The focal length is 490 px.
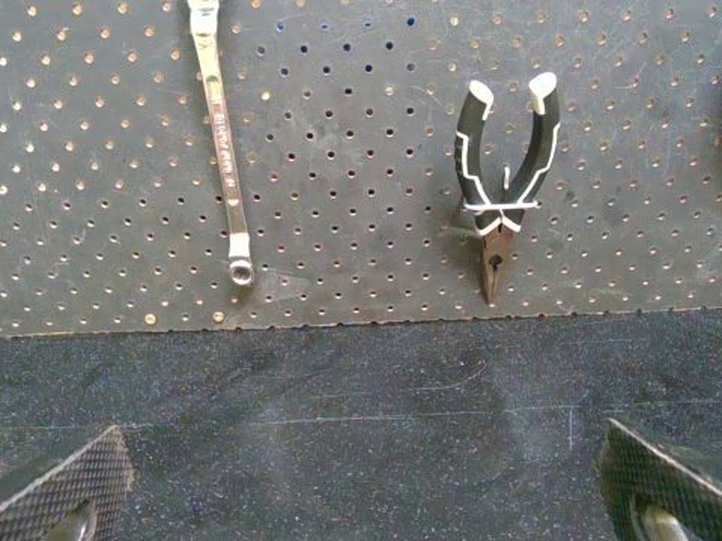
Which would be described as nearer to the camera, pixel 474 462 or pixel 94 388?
pixel 474 462

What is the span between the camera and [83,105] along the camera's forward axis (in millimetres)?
300

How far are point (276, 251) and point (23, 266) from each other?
184mm

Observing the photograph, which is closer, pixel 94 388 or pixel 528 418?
pixel 528 418

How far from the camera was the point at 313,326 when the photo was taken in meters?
0.38

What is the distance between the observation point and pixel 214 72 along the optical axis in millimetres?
287

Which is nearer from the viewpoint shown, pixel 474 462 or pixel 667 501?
pixel 667 501

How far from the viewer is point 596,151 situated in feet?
1.07

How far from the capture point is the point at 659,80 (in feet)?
1.01

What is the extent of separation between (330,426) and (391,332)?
98 mm

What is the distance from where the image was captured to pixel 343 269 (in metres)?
0.36

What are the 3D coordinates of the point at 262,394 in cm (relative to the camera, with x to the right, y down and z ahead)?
(-6.4, 8.1, 31.5)

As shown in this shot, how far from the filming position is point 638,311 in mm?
383

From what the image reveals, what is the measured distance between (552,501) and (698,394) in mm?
135

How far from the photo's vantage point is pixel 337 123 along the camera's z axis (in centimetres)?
31.2

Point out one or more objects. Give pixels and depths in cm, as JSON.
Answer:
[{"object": "wrench", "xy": [224, 143], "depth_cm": 30.8}]

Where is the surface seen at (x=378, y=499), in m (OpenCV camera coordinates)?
(0.009, 0.118, 0.250)

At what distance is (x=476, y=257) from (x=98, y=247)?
0.27 meters
